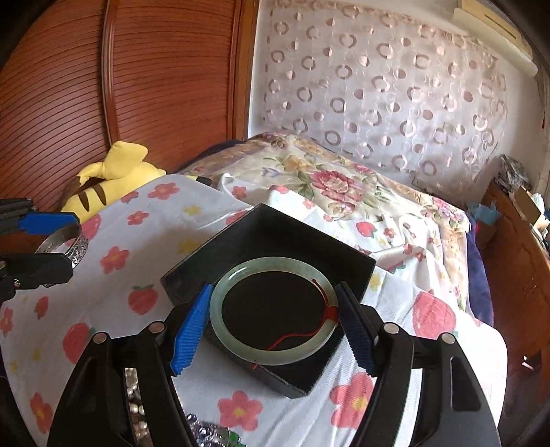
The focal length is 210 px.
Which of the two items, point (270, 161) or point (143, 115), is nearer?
point (143, 115)

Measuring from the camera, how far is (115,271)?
0.649 feet

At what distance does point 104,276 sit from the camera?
18.9cm

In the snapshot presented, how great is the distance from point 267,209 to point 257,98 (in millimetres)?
2141

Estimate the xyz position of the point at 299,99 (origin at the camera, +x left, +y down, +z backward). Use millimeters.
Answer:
(-236, -1242, -1702)

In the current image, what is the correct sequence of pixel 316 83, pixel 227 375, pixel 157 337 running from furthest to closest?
pixel 316 83 → pixel 227 375 → pixel 157 337

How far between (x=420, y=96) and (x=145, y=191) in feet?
6.327

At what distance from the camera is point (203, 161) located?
90.7 centimetres

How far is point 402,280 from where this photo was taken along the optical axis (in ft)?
0.742

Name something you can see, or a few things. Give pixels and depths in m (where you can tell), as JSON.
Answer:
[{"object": "open black square box", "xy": [347, 265], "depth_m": 0.181}, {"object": "pale green jade bangle", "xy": [273, 311]}]

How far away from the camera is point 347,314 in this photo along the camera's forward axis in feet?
0.299

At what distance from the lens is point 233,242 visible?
200mm

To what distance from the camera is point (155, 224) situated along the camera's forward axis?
26.4 centimetres

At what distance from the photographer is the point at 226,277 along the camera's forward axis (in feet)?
0.412

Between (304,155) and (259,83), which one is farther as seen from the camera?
(259,83)

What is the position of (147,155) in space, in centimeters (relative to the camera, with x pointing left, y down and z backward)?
(54.2, -32.8, -74.8)

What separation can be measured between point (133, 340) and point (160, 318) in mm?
125

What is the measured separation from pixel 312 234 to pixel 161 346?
0.515 ft
